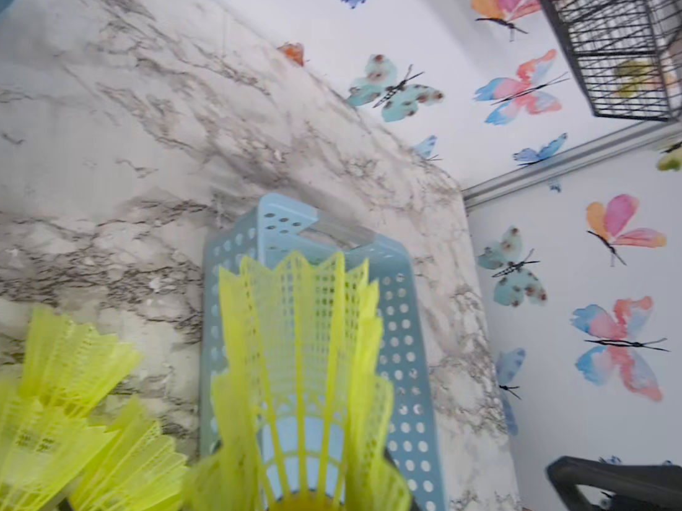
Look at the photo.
Question: Depth of the spot at pixel (395, 257) from the viewer (centimetres)?
Answer: 44

Question: What is the depth value of the spot at pixel (57, 57) (centimetres)?
Answer: 28

Question: What depth does the camera see the spot at pixel (615, 301) at (centimetres)?
Answer: 75

Question: how far past the spot at pixel (161, 386) is the spot at pixel (500, 349), depth-wise
Measure in centimetres.
Answer: 55

Question: how far away is the spot at pixel (404, 59) from the camera in this shot
Measure in centimetres.
Answer: 54

